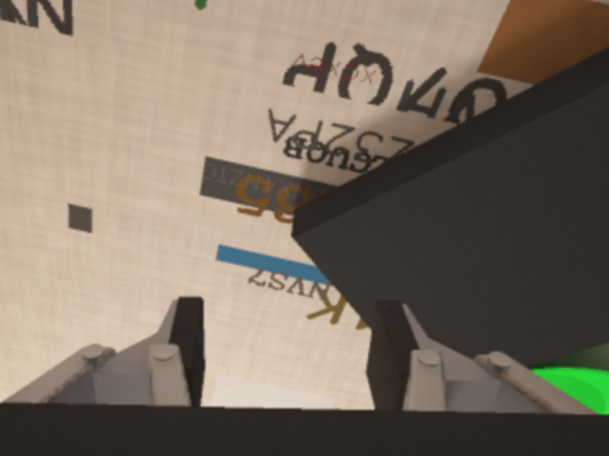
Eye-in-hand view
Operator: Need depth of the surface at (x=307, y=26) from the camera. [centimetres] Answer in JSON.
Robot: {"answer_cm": 23.5}
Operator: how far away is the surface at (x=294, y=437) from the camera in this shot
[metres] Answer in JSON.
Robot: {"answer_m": 0.083}
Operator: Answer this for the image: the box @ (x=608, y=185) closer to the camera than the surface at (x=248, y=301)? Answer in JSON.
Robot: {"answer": true}
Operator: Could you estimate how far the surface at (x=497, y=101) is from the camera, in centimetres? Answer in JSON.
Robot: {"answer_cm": 25.4}
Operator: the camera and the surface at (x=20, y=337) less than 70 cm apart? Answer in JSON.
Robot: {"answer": true}
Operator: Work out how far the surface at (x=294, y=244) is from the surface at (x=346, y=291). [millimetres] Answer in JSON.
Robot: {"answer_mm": 39}
